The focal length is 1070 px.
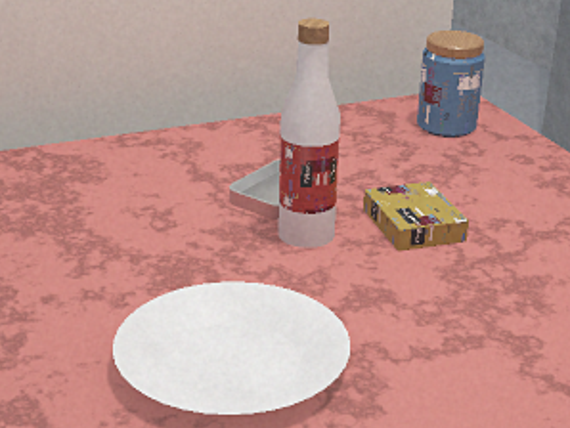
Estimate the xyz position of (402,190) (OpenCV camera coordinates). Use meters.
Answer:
(0.131, -0.027, 1.193)

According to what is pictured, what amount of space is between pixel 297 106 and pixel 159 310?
0.808 feet

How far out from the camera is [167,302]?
98.6 cm

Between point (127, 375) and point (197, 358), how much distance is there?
0.08m

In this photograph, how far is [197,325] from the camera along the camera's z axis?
0.98m

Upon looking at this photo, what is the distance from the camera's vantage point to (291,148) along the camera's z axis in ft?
3.54

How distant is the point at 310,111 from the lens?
1.06m

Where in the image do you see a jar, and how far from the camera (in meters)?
(450,83), 1.358 meters

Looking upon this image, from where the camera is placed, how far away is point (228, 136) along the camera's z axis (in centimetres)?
138.1

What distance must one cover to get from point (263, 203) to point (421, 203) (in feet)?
0.57

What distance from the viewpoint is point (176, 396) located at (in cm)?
87.1

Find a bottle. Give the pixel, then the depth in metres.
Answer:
(308, 144), 1.071 metres

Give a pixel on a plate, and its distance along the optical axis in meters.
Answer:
[232,348], 0.948 meters

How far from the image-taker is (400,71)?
1.60m

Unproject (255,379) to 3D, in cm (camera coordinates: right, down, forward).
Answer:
(-2.5, 14.0, 90.8)

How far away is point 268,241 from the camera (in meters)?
1.13

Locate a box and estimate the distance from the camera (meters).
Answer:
[416, 216], 1.135 meters
